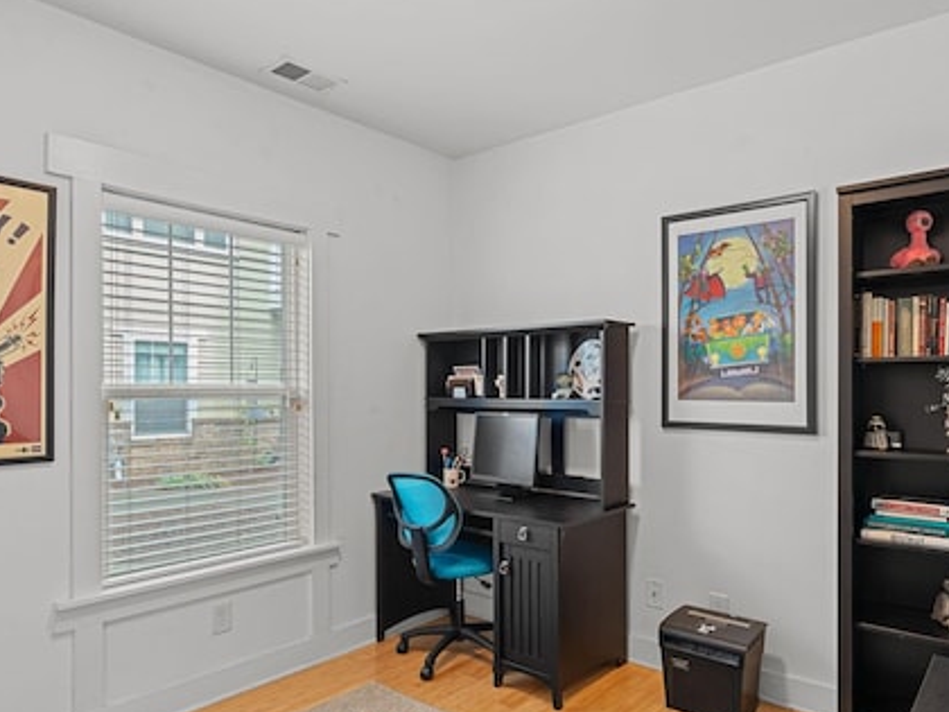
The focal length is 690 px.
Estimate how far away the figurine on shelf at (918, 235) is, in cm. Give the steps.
Endpoints: (915, 209), (915, 267)
Physical size ≈ 20.2 cm
Apparent size = 267 - 209 = 58 px
Distance from the camera = focal length * physical size / apparent size = 690 * 20.2 / 58 = 240.3 cm
